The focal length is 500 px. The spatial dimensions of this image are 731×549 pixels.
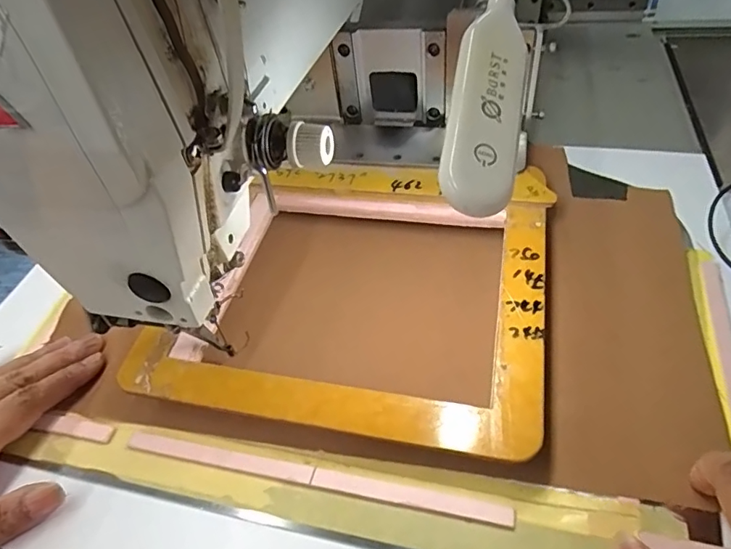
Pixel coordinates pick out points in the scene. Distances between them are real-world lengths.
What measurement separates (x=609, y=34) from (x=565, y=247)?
1.118 feet

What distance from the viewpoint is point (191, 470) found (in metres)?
0.27

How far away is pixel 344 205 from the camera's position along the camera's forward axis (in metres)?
0.37

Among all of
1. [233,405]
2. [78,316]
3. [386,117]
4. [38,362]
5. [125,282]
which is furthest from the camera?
[386,117]

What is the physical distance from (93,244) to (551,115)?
411 mm

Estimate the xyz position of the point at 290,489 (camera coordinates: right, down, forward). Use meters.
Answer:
(-0.039, 0.111, 0.260)

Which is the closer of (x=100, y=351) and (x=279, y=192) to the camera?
(x=100, y=351)

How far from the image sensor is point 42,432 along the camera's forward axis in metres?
0.29

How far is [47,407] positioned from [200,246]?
16.9cm

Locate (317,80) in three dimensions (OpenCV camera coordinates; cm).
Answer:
(-3.9, -15.7, 40.8)

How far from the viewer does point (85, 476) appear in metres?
0.28

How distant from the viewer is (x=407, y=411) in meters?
0.26

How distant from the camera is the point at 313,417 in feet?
0.88

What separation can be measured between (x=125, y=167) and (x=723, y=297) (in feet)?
1.10

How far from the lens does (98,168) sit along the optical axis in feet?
0.52

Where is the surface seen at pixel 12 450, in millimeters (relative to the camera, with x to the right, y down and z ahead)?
(-202, 101, 288)

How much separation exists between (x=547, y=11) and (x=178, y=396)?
51.5 centimetres

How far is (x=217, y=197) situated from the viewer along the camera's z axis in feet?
0.71

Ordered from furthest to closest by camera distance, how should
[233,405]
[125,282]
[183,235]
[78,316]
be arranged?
[78,316] > [233,405] > [125,282] > [183,235]

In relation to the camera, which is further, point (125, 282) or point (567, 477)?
point (567, 477)

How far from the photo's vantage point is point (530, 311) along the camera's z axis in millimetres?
291

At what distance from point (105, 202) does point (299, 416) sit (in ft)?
0.48

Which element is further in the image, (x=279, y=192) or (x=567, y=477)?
(x=279, y=192)
